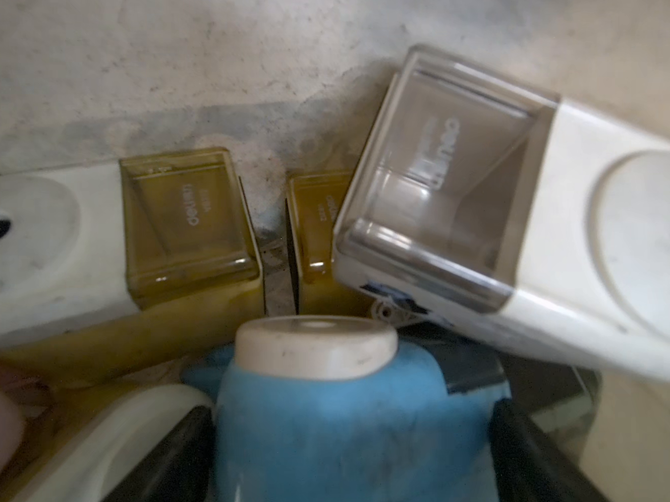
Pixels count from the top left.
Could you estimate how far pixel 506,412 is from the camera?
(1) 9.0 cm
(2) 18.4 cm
1
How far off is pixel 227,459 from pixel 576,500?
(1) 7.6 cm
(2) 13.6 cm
1
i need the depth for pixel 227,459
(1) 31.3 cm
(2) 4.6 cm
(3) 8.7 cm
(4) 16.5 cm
3
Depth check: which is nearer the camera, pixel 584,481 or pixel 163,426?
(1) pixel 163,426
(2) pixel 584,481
2
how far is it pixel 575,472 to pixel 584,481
0.2 cm
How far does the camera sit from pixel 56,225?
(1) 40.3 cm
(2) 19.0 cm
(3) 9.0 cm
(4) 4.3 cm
3
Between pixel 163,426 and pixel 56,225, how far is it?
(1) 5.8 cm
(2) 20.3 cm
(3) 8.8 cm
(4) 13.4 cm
1
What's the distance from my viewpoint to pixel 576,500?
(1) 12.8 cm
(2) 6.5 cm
2
